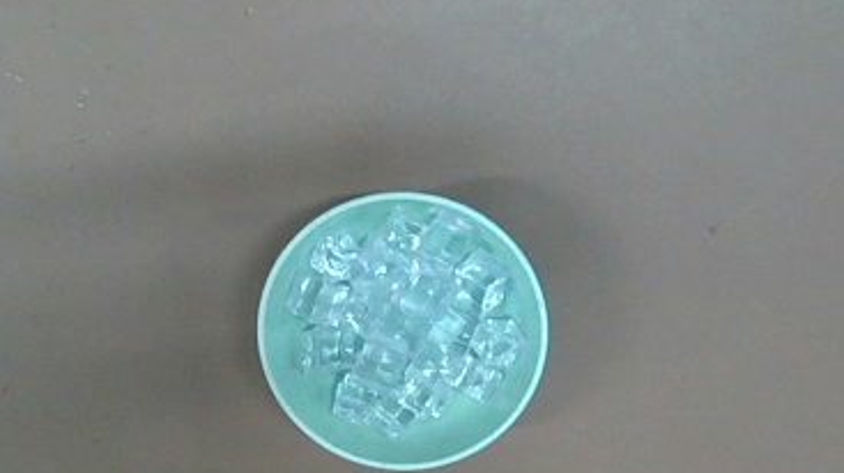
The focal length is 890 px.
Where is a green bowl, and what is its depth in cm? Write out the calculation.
Pixel: (470, 425)
Edge pixels: (258, 331), (546, 331)
Apparent span = 546 - 258 = 288 px
True span: about 13.5 cm
Distance = focal length * true span / apparent span = 890 * 13.5 / 288 = 41.7 cm
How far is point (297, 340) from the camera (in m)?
0.43
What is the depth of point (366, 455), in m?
0.43
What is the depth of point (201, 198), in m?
0.45
